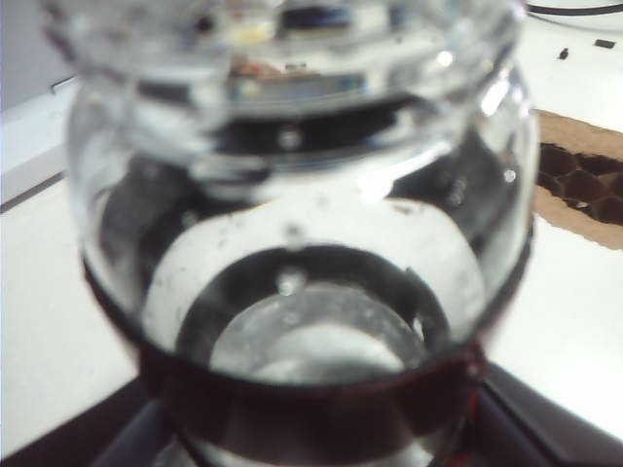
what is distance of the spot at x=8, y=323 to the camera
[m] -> 0.185 m
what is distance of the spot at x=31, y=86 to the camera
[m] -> 0.241 m
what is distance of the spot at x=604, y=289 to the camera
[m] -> 0.179 m
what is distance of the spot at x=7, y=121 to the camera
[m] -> 0.237 m
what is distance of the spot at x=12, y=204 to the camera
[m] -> 0.217 m
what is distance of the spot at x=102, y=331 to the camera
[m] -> 0.178 m
